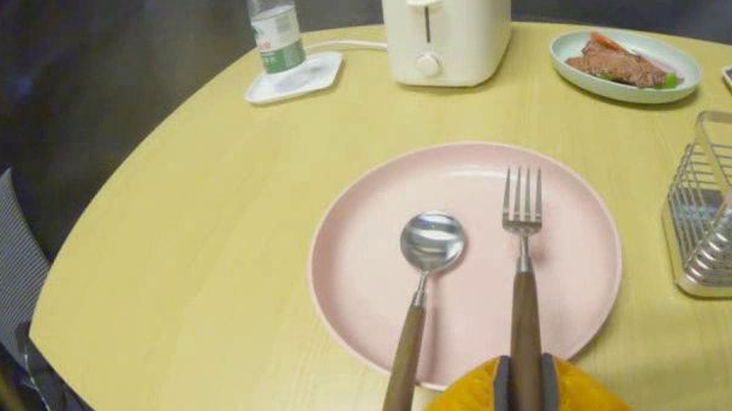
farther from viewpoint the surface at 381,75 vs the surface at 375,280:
the surface at 381,75
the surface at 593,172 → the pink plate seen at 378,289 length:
8.3 inches
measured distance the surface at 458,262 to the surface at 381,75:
13.8 inches
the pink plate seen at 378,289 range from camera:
10.3 inches
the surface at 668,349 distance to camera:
6.6 inches
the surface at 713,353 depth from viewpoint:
6.0 inches
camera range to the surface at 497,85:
17.0 inches
